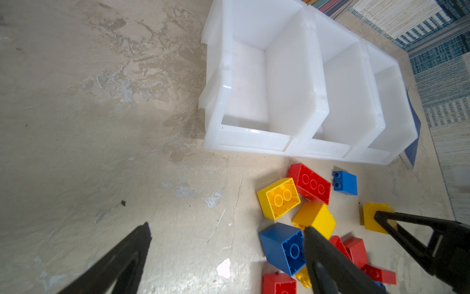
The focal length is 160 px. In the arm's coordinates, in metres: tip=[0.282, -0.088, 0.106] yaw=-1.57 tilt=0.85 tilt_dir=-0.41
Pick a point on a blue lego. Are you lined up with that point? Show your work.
Blue lego: at (280, 244)
Going straight down, the gripper lands at: (189, 218)
Gap right in the image ≈ 0.088 m
Gap up in the image ≈ -0.025 m
Image right, in the arm's axes = (cos(yaw), sin(yaw)) = (cos(-1.57), sin(-1.57)) = (0.001, -1.000)
Image up, in the arm's axes = (-sin(yaw), cos(yaw)) = (1.000, 0.001)
Move = gap right × image right + gap up × image up = 0.088 × (0.001, -1.000) + (-0.025) × (1.000, 0.001) = (-0.025, -0.088) m
Target = tip + move = (0.282, -0.088) + (-0.025, -0.088) = (0.257, -0.176) m
Length of the move = √((-0.025)² + (-0.088)²) = 0.091 m
Lined up (within 0.02 m)? 0.091 ≥ 0.02, so no
